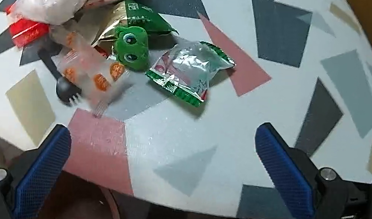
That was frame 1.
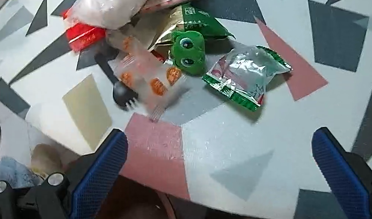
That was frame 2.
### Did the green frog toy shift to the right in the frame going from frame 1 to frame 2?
Yes

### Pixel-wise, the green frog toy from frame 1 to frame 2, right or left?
Right

